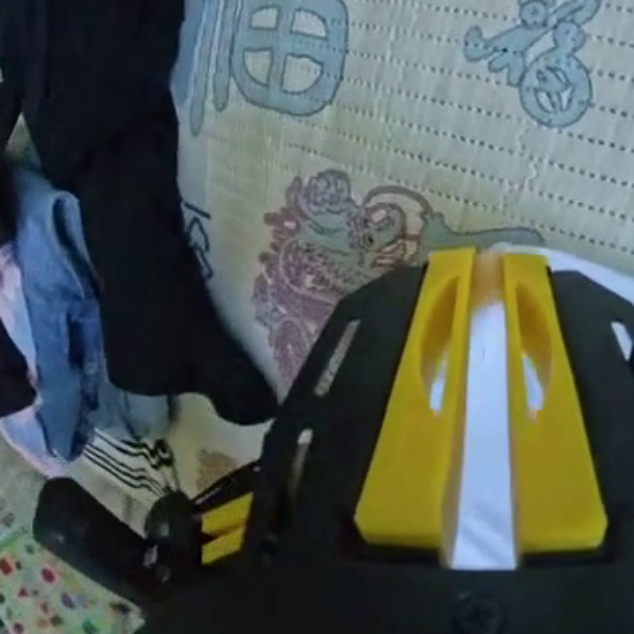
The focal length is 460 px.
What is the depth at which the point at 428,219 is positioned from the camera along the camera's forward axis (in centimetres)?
19.4

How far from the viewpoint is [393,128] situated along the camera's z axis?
0.19 meters

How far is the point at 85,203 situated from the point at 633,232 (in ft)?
1.05

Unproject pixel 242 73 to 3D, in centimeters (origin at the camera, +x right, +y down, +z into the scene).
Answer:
(-4.9, -13.1, 23.7)

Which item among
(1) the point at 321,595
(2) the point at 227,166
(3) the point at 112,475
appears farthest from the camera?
(3) the point at 112,475

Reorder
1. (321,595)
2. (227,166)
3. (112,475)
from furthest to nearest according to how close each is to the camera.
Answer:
(112,475) → (227,166) → (321,595)

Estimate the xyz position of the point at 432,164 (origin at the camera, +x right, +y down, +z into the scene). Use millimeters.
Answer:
(47, -65, 183)

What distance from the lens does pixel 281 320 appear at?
0.28 metres

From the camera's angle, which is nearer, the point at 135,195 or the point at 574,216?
the point at 574,216

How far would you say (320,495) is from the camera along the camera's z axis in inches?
2.80

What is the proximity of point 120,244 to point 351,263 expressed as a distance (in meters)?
0.17

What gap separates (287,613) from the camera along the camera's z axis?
0.175ft

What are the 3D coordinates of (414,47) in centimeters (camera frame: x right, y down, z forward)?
(3.5, -11.3, 16.9)

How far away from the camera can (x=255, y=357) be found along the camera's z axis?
315 millimetres

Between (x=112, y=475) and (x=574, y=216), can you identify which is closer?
(x=574, y=216)

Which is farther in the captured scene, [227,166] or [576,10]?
[227,166]

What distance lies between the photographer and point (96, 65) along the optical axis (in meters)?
0.24

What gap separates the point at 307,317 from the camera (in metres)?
0.27

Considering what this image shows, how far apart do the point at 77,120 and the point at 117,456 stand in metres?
0.39

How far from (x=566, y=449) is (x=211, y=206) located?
0.869 feet

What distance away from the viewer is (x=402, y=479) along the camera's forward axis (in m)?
0.07

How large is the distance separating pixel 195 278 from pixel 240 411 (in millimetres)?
95

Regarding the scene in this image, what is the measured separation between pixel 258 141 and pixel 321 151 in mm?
45
